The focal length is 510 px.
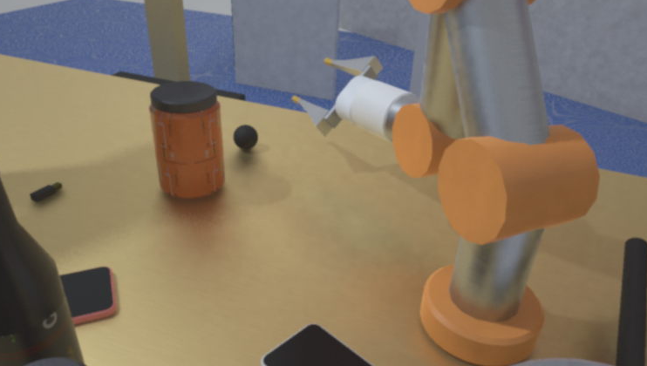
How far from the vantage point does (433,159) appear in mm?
567

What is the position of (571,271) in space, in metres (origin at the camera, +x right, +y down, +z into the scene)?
(0.289, 0.103, 0.589)

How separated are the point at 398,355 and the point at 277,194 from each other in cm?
31.1

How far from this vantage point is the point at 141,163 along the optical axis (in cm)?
77.4

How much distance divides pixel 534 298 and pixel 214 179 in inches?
16.63

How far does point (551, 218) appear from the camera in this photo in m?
0.404

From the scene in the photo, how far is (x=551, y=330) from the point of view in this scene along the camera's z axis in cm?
50.6

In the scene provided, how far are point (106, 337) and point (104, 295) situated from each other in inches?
2.01

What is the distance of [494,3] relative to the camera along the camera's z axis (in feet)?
1.303

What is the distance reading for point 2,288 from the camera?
315mm

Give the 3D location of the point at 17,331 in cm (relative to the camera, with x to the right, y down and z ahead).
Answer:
(-19.6, 9.5, 32.8)

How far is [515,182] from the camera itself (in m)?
0.377

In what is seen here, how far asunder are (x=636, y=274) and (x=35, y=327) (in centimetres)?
51.1

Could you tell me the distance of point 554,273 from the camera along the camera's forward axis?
585 mm

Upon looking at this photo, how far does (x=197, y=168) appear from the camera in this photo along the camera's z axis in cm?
66.8

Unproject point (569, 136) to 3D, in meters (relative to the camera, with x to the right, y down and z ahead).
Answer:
(0.200, -0.038, 0.412)

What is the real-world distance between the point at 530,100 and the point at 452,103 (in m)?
0.130
